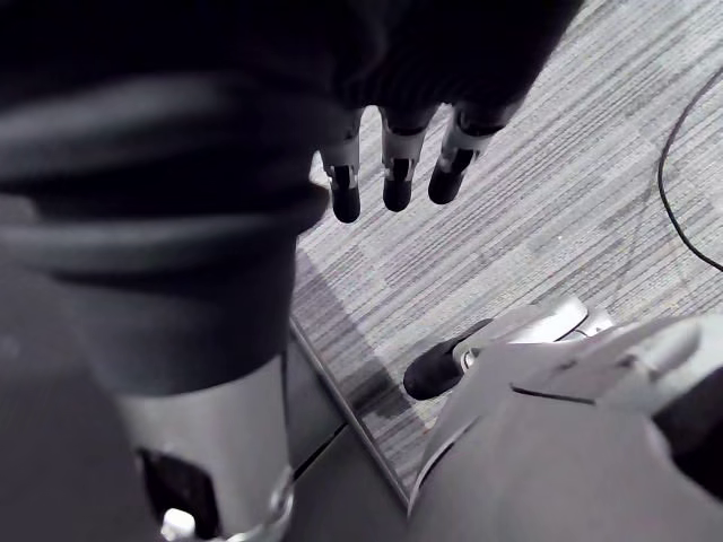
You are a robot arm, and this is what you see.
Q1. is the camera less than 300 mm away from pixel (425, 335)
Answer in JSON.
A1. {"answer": false}

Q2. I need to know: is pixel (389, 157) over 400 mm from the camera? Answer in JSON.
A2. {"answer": false}

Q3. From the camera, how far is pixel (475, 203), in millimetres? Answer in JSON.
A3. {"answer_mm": 600}

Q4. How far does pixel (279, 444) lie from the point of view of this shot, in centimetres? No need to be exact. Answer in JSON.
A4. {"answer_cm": 8}

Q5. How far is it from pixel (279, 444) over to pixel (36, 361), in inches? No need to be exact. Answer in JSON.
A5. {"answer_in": 9}

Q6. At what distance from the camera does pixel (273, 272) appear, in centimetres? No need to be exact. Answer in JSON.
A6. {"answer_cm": 6}

